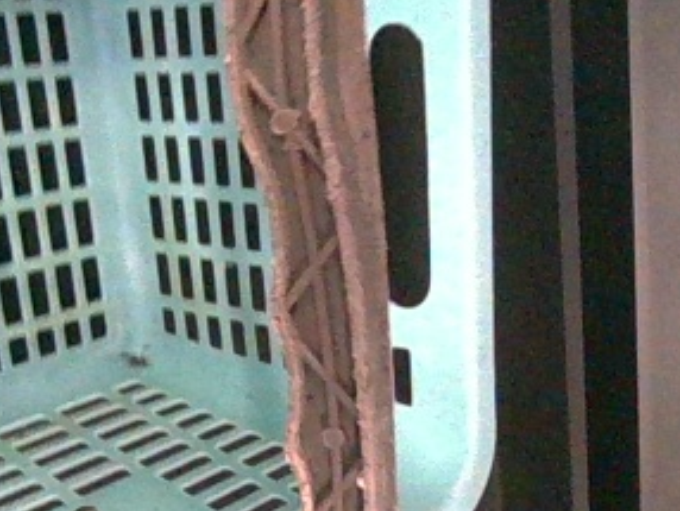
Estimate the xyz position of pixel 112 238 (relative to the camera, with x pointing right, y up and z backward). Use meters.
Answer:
(-0.105, 0.007, -0.455)

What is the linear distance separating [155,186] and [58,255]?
53 mm

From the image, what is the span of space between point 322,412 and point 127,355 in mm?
346

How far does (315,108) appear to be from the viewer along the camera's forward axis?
0.127 m

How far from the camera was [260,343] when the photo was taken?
1.412 feet

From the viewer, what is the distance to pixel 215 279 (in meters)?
0.438

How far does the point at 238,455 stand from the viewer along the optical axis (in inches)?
15.84

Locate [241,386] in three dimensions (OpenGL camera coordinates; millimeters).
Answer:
(-45, -61, -442)

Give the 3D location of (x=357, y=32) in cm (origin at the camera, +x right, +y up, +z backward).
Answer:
(0.3, 3.0, -13.3)

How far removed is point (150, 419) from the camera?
0.430m

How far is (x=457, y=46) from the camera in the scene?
0.339 m

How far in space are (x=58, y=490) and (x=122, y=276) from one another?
0.121 metres

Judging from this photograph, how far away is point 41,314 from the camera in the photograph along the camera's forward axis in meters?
0.434

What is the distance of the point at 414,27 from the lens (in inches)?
13.59

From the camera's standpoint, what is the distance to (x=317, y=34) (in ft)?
0.414
